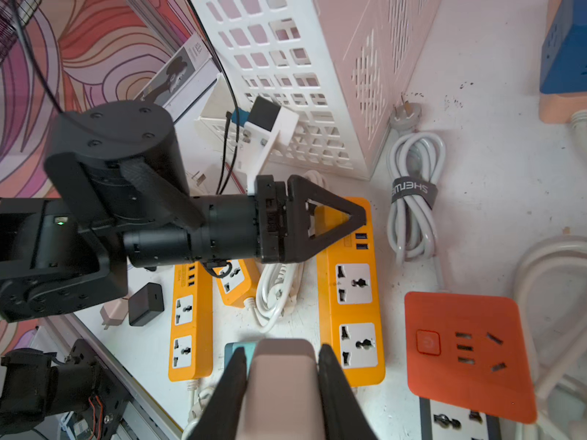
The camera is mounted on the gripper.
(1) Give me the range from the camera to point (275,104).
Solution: approx. 24.4 centimetres
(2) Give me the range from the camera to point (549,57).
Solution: approx. 22.8 centimetres
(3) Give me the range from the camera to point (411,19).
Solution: approx. 28.6 centimetres
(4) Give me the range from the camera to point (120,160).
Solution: approx. 13.2 centimetres
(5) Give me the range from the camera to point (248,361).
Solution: approx. 26.9 centimetres
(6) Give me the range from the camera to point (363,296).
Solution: approx. 23.4 centimetres
